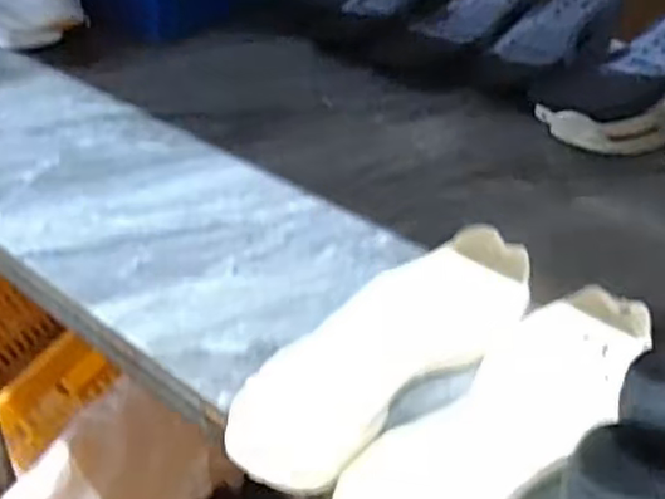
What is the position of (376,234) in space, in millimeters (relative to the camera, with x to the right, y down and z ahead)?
(40, -14, 773)

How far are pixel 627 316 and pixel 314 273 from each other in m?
0.26

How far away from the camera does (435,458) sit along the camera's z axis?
0.55 metres

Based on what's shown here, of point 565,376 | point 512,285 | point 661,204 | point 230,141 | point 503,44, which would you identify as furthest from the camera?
point 503,44

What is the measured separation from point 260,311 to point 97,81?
0.49 meters

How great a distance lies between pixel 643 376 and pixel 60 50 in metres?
0.92

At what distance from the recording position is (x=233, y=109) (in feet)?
3.19

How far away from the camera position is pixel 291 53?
3.472 ft

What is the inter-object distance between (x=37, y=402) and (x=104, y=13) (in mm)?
575

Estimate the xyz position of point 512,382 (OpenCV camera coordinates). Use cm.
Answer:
(12.8, 9.4, 60.8)

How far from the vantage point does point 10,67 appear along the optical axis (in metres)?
1.10

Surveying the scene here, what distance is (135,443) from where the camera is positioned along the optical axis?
1.20 meters

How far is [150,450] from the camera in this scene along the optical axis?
121.3 centimetres

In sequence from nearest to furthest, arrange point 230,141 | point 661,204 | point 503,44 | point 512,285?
1. point 512,285
2. point 661,204
3. point 230,141
4. point 503,44

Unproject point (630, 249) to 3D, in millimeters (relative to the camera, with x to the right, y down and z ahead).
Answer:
(266, 0, 752)

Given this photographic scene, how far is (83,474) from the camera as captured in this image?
1148mm

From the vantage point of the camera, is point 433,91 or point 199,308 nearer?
point 199,308

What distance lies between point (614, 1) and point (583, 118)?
0.30 meters

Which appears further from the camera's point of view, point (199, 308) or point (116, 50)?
point (116, 50)

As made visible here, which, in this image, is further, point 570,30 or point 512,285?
point 570,30

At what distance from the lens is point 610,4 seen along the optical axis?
3.491 feet

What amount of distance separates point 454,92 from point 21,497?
2.500 ft

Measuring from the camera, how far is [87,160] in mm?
891
